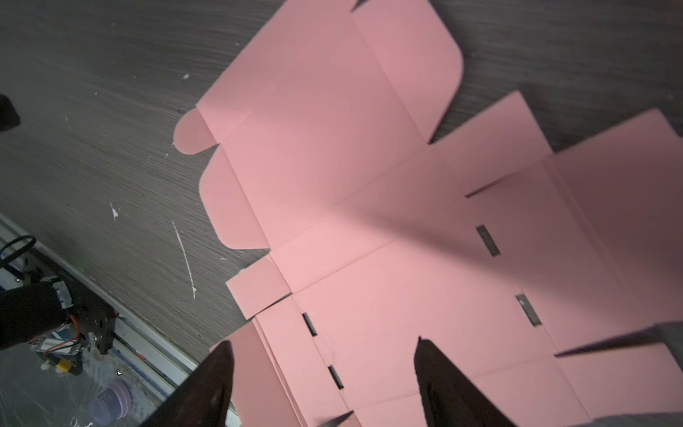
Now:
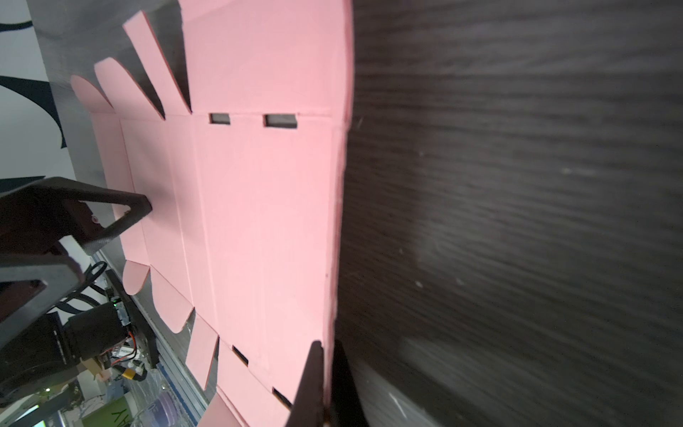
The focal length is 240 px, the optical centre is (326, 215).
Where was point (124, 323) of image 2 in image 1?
[64, 306]
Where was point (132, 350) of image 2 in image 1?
[71, 338]
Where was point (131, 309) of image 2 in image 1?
[77, 289]
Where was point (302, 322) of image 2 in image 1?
[358, 239]
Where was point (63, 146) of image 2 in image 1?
out of view
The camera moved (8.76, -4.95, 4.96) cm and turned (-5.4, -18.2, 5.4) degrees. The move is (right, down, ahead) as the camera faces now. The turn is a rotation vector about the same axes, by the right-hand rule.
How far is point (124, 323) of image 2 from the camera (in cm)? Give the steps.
In image 1: (64, 306)
Lens distortion: small
With the camera's turn undone = (64, 306) rotated by (5.4, 18.2, -5.4) degrees = (201, 279)
Parallax in x = 201 − 124 = 77 px
Pixels from centre = 201 − 326 = -125 px
Depth = (focal length × move right − pixels from centre × move ahead) ÷ parallax = (240 × 8.76 − (-125) × 4.96) ÷ 77 = (2102.4 − (-620)) ÷ 77 = 2722.4 ÷ 77 = 35.4 cm
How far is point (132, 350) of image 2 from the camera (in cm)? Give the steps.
In image 1: (71, 338)
Lens distortion: small, but non-square pixels can throw off triangulation
Estimated depth ≈ 35.8 cm
